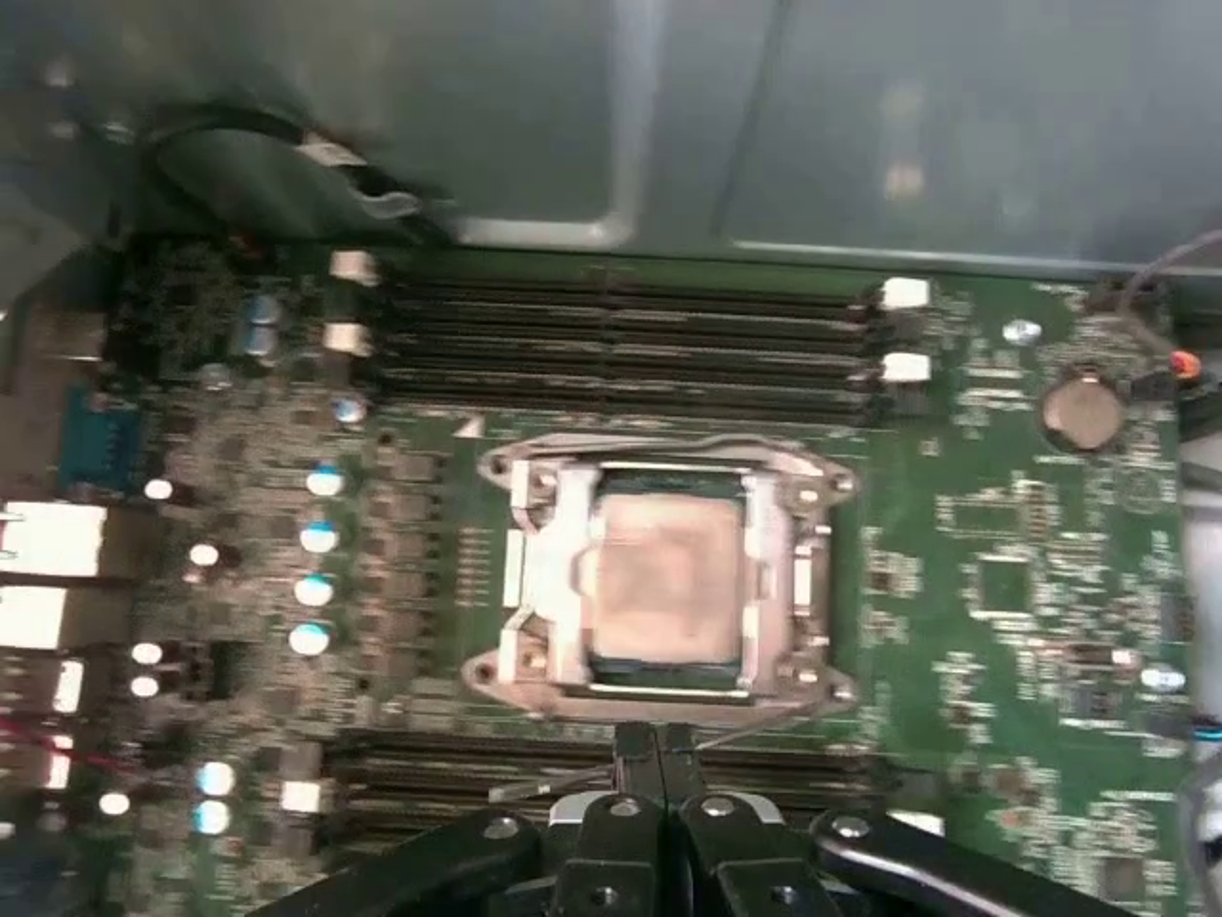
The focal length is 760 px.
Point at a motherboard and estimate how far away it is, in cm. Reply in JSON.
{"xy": [489, 507], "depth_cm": 20.7}
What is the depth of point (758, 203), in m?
0.190
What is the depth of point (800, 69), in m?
0.140
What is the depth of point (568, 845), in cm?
10.8
